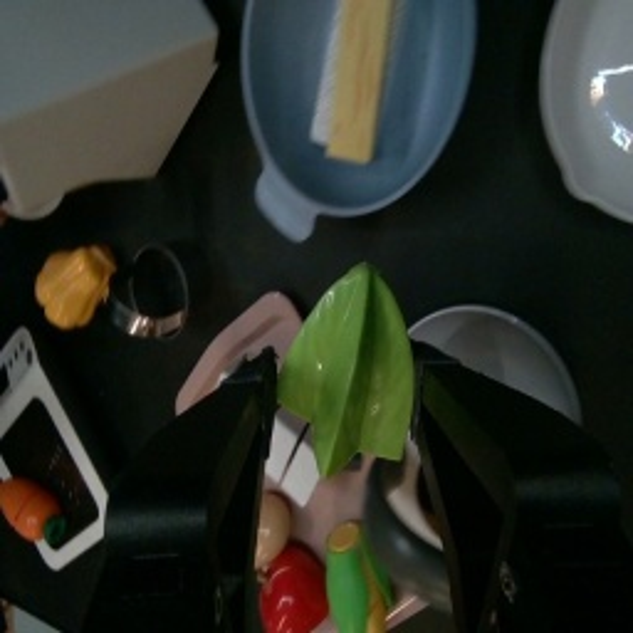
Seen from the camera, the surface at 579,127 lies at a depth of 20 cm.
